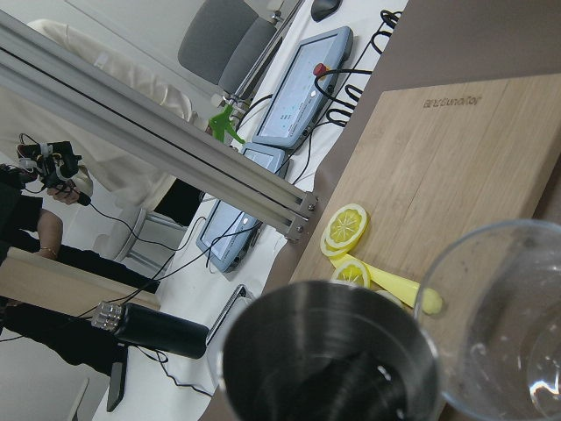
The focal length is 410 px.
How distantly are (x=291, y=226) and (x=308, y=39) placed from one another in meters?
0.66

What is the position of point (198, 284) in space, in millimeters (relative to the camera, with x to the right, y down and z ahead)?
(-203, 177, 1006)

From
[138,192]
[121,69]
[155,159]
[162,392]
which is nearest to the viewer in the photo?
[155,159]

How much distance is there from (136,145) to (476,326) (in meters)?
0.38

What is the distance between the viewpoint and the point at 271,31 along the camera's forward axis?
206.3cm

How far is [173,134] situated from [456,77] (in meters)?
0.32

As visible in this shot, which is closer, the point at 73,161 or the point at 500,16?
the point at 500,16

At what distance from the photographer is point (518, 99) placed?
36.6 centimetres

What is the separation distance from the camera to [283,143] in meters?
0.90

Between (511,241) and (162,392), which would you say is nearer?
(511,241)

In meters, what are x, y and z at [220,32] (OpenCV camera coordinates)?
(-0.305, -0.908, 2.057)

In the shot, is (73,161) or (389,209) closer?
(389,209)

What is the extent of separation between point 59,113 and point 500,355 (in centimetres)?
41.9

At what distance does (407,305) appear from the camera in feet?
1.19

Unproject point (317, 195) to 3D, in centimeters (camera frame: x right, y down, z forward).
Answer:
(5.1, -2.5, 56.7)

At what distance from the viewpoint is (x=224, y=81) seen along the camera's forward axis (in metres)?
2.09

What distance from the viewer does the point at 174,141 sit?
45.9 cm

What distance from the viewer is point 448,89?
1.442 ft

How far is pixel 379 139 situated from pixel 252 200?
6.86 inches

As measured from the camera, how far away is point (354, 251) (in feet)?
1.46

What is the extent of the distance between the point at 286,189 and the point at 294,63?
0.62 m

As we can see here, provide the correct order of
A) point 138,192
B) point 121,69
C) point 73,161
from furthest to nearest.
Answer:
point 138,192 > point 121,69 > point 73,161

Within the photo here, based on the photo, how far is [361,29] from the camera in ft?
2.94
